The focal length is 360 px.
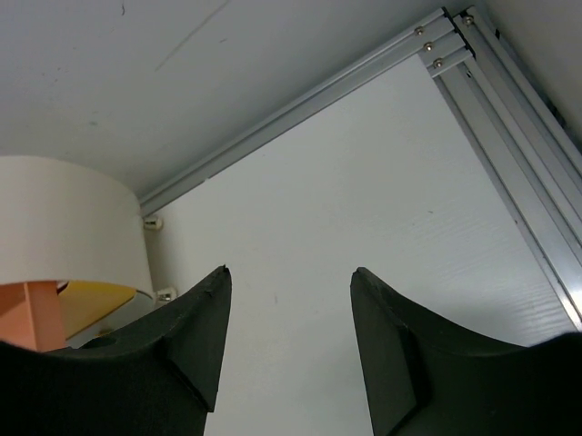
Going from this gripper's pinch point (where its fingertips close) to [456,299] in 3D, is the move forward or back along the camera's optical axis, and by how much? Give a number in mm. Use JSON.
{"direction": "forward", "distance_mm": 193}

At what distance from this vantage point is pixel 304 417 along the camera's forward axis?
0.385m

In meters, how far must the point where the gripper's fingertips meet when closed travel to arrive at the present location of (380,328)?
0.057

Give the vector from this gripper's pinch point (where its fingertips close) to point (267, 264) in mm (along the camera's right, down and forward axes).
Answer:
(-35, 33, 310)

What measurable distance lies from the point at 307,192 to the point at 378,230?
10.8 centimetres

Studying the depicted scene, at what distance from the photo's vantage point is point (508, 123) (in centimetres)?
37.3

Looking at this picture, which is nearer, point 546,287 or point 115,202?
point 546,287

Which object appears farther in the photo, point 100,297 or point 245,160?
point 245,160

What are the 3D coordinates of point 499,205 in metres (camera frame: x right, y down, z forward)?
(0.196, -0.016, 0.345)

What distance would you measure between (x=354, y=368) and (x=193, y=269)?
10.70 inches

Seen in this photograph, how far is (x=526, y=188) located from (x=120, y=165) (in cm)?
56.5

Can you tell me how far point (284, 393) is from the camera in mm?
404

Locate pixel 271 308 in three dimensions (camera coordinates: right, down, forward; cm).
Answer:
(-3.2, 10.6, 44.0)

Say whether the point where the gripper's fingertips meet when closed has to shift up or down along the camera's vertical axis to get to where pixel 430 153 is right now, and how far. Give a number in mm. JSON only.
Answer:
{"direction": "up", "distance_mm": 98}

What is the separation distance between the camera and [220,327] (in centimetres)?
12.4

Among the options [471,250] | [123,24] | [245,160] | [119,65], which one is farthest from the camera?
[245,160]

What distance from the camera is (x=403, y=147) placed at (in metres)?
0.408

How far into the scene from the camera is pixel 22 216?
0.371m

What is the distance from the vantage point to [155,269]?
1.840ft

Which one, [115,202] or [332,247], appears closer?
[332,247]

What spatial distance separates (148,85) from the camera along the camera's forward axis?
0.464 m

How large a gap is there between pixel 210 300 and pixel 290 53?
0.438m

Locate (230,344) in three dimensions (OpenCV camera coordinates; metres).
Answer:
(-0.086, 0.156, 0.456)

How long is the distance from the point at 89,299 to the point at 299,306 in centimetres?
23.8

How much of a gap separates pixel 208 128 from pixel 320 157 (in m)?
0.200

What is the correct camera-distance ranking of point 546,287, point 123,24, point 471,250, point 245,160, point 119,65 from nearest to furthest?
point 546,287 < point 471,250 < point 123,24 < point 119,65 < point 245,160

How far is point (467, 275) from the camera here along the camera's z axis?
0.343 meters
